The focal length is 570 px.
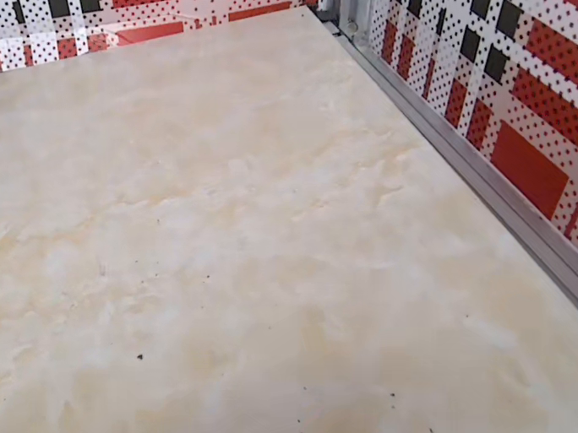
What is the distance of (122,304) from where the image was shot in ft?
1.060

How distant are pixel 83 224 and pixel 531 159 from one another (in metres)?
0.324

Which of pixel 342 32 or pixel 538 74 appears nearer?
pixel 538 74

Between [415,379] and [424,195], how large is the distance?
13.1 centimetres

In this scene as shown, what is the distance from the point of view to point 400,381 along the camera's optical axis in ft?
0.997

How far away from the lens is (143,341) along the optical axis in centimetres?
30.8

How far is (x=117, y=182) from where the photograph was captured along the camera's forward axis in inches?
15.56

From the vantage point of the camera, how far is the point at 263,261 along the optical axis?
35.3 centimetres

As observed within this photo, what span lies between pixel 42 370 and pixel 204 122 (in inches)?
8.88

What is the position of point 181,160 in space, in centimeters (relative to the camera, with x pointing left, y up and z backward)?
(8.2, 3.9, -41.4)

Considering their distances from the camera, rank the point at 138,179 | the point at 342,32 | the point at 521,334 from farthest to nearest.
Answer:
1. the point at 342,32
2. the point at 138,179
3. the point at 521,334

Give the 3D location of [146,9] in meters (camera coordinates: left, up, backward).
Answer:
(0.144, 0.195, -0.550)

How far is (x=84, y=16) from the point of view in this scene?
53.4cm

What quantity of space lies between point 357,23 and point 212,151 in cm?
26.9

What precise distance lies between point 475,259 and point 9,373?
0.892 ft

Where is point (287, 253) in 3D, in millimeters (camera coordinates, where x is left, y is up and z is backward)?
(4, -21, -357)

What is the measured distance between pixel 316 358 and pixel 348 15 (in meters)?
0.396

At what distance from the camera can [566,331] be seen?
0.331 m

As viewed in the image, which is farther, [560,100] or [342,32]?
[342,32]

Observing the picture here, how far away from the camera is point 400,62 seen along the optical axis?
58.2 centimetres

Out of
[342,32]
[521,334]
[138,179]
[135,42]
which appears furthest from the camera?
[342,32]

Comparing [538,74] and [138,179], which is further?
[538,74]

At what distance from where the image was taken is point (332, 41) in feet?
1.749
